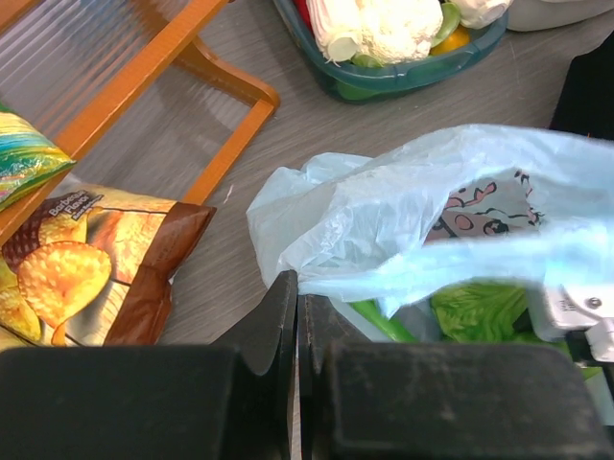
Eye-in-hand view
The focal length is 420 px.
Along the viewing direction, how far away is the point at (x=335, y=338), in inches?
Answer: 3.4
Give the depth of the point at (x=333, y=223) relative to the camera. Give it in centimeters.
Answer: 14.8
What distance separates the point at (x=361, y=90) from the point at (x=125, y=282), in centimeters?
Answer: 31.9
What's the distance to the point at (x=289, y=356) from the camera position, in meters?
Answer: 0.086
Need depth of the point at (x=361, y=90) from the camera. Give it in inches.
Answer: 18.4
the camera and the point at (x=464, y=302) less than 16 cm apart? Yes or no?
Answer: no
